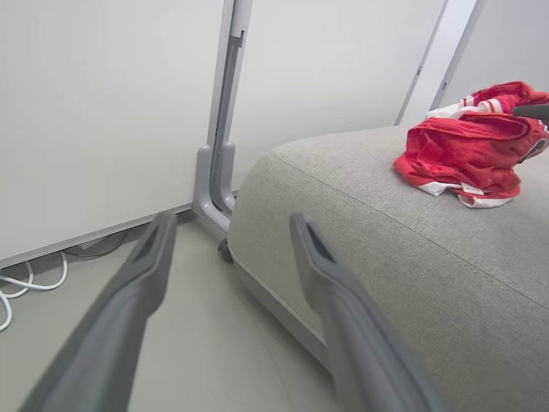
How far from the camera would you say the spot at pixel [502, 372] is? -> 31 centimetres
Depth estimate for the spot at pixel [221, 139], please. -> 76 centimetres
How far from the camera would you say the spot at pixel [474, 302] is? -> 33 centimetres
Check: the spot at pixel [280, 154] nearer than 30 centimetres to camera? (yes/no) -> no
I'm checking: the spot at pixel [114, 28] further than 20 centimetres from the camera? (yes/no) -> yes
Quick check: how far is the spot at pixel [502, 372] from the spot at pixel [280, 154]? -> 39 centimetres
